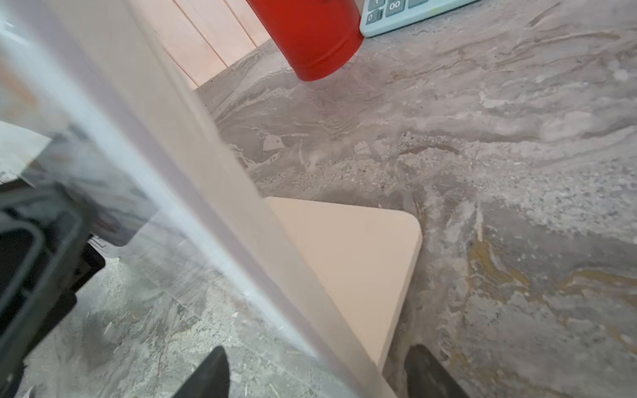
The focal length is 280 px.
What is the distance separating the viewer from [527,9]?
0.207m

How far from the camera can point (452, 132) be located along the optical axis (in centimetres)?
19.3

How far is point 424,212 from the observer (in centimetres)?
17.7

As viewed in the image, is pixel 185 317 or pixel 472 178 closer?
pixel 472 178

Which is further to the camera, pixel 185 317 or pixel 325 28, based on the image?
pixel 325 28

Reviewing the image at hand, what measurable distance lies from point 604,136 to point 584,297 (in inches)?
3.19

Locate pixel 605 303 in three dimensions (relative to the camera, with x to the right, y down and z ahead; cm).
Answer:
(12.0, 4.1, 11.6)

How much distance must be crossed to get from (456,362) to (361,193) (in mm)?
113

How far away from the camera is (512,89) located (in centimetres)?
18.5

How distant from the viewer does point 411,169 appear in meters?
0.196

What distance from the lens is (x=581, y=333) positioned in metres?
0.116

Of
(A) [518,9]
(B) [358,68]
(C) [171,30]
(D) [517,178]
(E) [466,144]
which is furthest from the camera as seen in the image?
(C) [171,30]

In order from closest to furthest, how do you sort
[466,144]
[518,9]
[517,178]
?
1. [517,178]
2. [466,144]
3. [518,9]

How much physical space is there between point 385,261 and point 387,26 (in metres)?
0.223

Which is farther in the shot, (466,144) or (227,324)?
(227,324)

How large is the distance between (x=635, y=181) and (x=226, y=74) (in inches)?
19.50

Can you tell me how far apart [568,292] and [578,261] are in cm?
1.5

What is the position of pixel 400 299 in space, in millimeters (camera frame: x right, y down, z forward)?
(44, 51, 152)

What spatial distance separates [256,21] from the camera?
1.505 feet

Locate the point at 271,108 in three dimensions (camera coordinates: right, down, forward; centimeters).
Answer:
(-5.7, -10.3, 34.4)

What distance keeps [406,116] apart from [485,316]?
0.469ft

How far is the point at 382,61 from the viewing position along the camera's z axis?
10.67 inches

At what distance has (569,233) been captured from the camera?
0.437 feet
